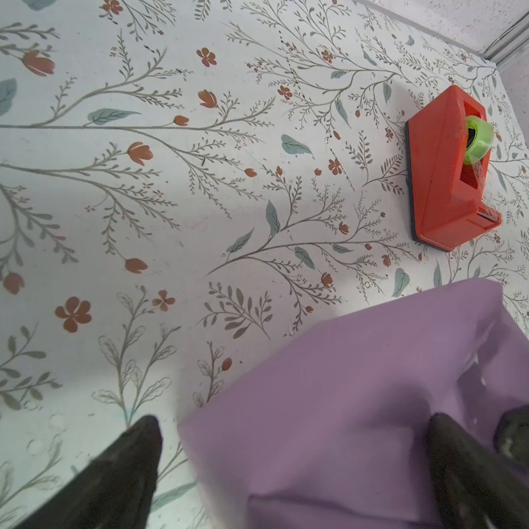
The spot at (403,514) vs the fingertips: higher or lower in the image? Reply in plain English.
The spot at (403,514) is lower in the image.
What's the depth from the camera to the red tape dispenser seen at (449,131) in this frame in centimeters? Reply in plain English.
The photo places the red tape dispenser seen at (449,131) at a depth of 30.8 centimetres.
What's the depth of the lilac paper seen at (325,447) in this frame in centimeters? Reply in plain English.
The photo places the lilac paper seen at (325,447) at a depth of 7.8 centimetres.
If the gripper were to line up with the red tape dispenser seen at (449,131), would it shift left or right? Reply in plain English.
The side of the gripper that the red tape dispenser seen at (449,131) is on is the right.
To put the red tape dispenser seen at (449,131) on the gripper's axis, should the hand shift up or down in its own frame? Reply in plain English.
In the gripper's own frame, pointing straight at the red tape dispenser seen at (449,131) requires the gripper to move up.
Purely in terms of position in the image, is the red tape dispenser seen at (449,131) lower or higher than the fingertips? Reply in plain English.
In the image, the red tape dispenser seen at (449,131) appears higher than the fingertips.
